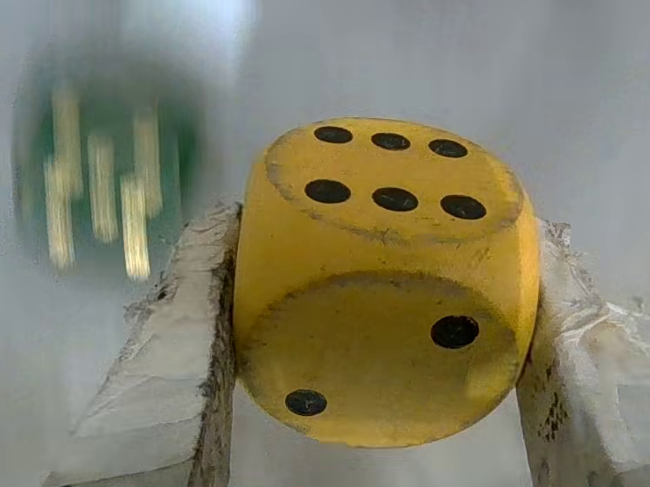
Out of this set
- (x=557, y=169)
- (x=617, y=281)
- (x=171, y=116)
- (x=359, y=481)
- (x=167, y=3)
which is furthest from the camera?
(x=359, y=481)

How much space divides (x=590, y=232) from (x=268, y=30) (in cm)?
17.8

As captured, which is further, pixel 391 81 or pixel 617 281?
pixel 617 281

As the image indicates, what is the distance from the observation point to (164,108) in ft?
0.56

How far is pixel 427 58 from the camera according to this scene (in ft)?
0.73

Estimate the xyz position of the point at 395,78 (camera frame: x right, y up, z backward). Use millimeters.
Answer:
(28, 65, -224)

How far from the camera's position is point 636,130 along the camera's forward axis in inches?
9.96

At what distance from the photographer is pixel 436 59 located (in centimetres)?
22.4

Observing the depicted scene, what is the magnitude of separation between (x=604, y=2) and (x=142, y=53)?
0.18 meters

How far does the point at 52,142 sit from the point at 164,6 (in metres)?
0.07

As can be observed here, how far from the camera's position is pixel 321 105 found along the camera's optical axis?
0.22m

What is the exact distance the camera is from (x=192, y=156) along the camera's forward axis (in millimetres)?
181

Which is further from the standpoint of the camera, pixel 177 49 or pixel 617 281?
pixel 617 281

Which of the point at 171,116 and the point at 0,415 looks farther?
the point at 0,415

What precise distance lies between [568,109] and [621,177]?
0.156ft

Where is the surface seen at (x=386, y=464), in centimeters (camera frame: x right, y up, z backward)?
(3.5, -12.6, -31.7)

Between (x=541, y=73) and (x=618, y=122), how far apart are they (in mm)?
46

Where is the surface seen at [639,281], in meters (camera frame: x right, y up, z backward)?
(0.164, -0.020, -0.292)

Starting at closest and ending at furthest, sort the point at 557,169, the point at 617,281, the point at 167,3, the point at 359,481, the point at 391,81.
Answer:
the point at 167,3 → the point at 391,81 → the point at 557,169 → the point at 617,281 → the point at 359,481

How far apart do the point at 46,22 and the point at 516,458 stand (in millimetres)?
327

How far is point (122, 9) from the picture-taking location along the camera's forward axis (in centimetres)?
19.6

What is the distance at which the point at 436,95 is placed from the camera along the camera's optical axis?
230 mm

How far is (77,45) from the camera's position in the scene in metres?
0.20
